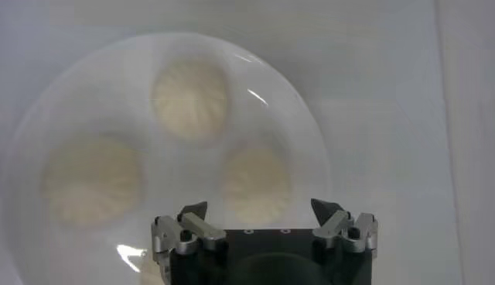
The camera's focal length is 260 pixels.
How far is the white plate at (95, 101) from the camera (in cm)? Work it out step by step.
True size ≈ 29.6 cm
Edge pixels: (5, 202), (305, 105)
Size in pixels = √((305 − 5)² + (202 − 105)²) = 315 px
Depth = focal length × true size ÷ size in pixels = 260 × 29.6 ÷ 315 = 24.4 cm
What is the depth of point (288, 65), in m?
0.317
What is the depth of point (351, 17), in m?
0.343
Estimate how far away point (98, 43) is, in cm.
26.8
